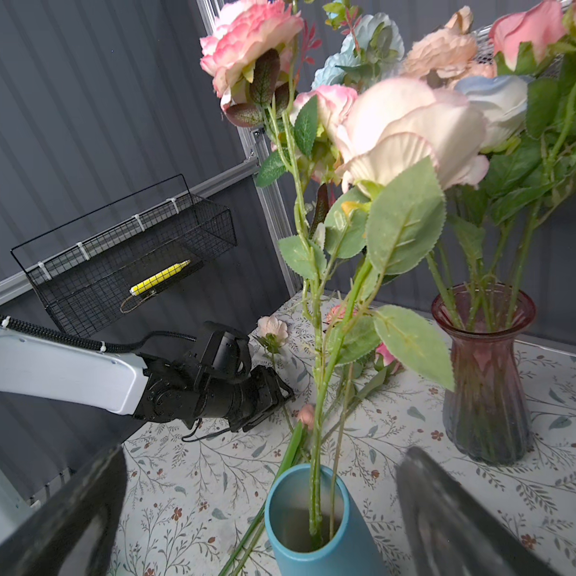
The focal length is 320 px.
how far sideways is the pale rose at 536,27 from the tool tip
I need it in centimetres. 22.8 centimetres right.
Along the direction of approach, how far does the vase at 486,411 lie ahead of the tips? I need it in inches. 8.7 inches.
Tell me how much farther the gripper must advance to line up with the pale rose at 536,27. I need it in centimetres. 27.4 centimetres.
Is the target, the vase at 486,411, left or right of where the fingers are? Right.
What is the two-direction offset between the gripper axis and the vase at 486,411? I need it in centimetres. 26.3 centimetres right; 21.4 centimetres down.
